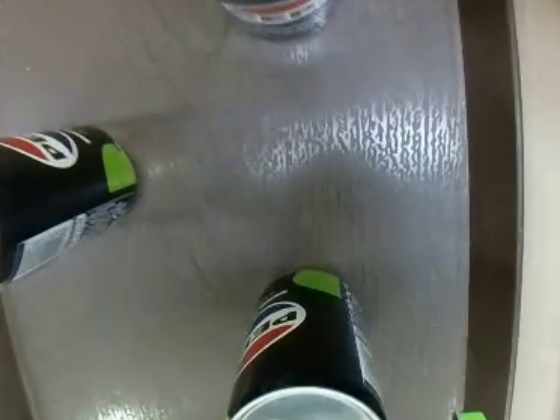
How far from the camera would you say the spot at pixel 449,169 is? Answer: About 24.5 centimetres from the camera.
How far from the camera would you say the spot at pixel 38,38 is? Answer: About 24.9 centimetres from the camera.
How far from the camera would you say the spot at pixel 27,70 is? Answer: About 25.2 centimetres from the camera.
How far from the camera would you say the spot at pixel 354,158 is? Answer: About 24.8 centimetres from the camera.
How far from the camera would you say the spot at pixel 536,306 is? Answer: About 25.5 centimetres from the camera.
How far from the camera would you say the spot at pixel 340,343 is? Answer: About 17.4 centimetres from the camera.
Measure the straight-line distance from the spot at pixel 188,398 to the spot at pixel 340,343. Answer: About 13.7 centimetres apart.
